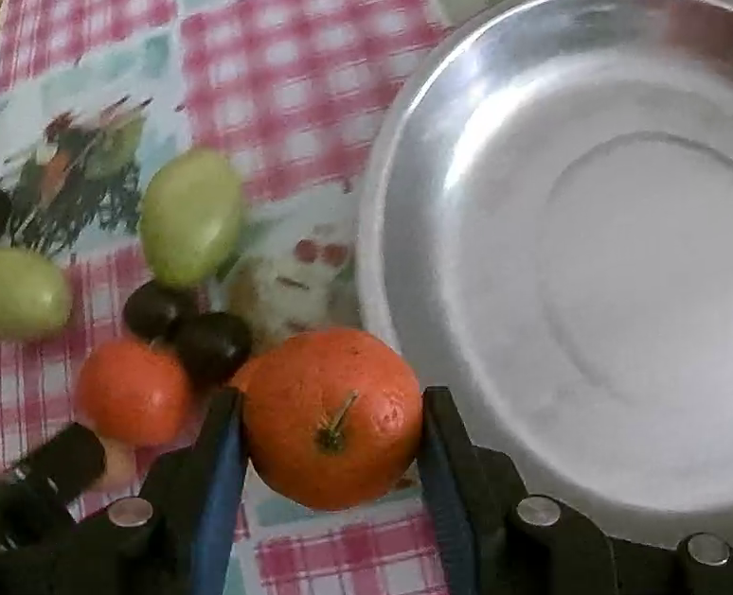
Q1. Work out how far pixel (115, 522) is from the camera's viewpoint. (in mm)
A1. Around 73mm.

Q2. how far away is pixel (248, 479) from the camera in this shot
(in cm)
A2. Roughly 19.6cm.

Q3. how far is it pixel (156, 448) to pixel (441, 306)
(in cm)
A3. Around 11.7cm, point to point.

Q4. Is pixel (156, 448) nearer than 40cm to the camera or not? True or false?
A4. true

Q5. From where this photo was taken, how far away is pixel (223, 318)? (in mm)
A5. The camera is 197mm from pixel (223, 318).

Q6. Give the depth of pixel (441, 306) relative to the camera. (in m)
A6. Maybe 0.201m.

